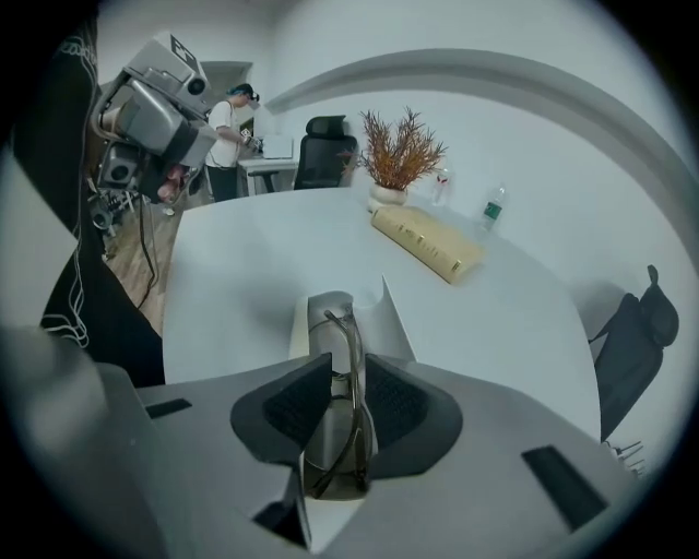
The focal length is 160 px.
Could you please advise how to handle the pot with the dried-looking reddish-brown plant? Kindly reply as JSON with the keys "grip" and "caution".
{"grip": "Hold the pot firmly around its body and keep it upright.", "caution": "Avoid touching or squeezing the thin stems, as they may snap."}
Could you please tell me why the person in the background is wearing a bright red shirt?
The person's shirt is actually white, not red, and the photo doesn't show why they chose it.
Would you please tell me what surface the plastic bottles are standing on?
They are standing on a white table.
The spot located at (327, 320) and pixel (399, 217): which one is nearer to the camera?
The spot located at (327, 320).
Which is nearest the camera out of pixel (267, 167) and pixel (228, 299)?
Pixel (228, 299).
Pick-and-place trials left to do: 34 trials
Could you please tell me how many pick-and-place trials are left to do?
34 trials
